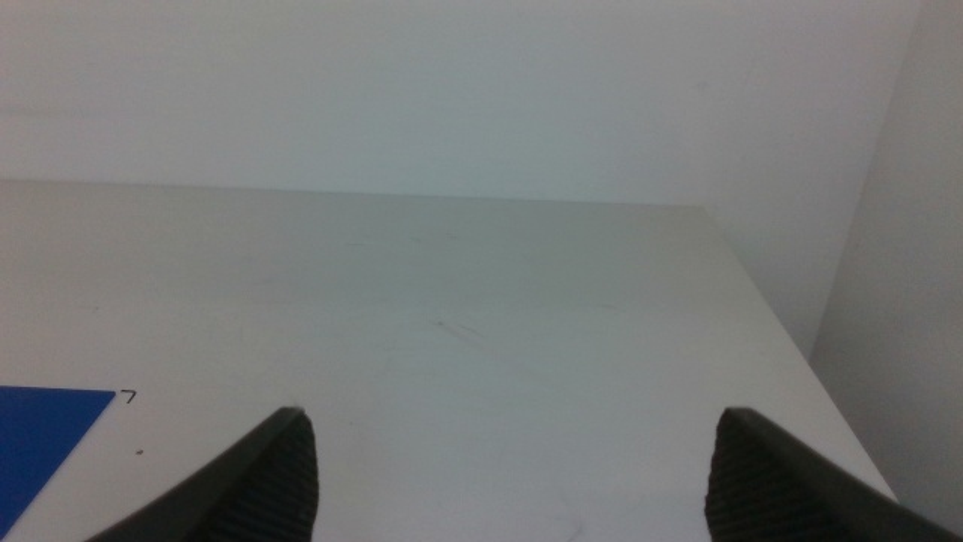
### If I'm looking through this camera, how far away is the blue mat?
35.1 centimetres from the camera.

